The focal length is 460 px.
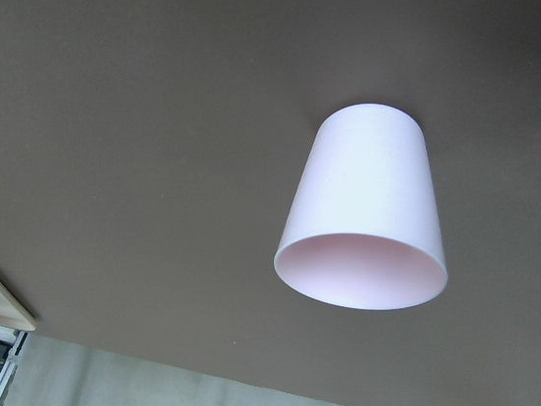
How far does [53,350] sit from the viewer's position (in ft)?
4.32

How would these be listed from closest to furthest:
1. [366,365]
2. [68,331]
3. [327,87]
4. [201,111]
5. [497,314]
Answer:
[327,87] < [201,111] < [497,314] < [366,365] < [68,331]

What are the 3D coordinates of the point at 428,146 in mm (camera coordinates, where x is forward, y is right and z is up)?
(246, 86, 31)

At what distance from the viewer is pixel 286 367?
2.272 feet

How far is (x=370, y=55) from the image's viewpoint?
20.5 cm

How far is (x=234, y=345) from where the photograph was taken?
64.1 centimetres

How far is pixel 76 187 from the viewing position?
13.85 inches

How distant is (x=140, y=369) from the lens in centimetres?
134.5

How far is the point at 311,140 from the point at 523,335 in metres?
0.32

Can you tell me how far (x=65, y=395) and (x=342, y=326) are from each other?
1088 mm

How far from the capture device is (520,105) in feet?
0.69

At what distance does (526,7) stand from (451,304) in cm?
29.2

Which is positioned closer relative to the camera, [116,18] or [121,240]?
[116,18]

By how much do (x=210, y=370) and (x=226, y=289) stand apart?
1.287 ft

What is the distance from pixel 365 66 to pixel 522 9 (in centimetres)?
6.6

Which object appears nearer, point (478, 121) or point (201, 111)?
point (478, 121)

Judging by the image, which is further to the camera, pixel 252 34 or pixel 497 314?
pixel 497 314

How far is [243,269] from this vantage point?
42.1 cm

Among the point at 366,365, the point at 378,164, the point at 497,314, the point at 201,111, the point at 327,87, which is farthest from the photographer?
the point at 366,365

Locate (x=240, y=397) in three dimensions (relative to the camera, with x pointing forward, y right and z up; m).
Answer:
(1.344, -0.089, -0.574)

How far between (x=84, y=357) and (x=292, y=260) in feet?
4.29

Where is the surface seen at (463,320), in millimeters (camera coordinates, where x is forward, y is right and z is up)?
(429, 183, -111)

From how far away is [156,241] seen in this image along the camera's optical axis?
1.330 ft
